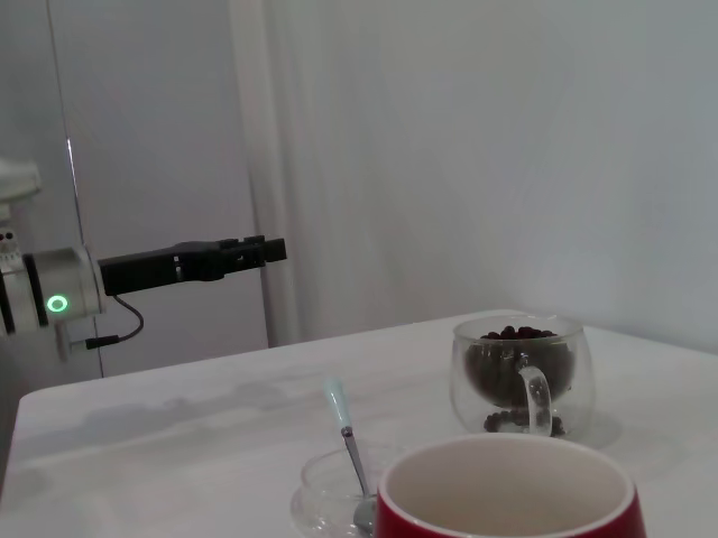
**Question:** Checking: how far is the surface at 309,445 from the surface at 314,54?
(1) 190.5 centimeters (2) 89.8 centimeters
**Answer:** (2) 89.8 centimeters

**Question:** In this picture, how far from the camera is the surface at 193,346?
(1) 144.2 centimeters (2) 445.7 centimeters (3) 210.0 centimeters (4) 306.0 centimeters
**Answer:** (1) 144.2 centimeters

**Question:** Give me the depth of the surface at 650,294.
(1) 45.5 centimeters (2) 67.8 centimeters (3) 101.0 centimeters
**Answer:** (2) 67.8 centimeters

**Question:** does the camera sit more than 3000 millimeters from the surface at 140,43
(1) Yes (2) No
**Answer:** (2) No

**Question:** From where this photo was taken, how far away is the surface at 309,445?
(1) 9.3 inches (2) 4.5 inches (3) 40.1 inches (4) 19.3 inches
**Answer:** (4) 19.3 inches

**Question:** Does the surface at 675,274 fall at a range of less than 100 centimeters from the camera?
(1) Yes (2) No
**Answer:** (1) Yes

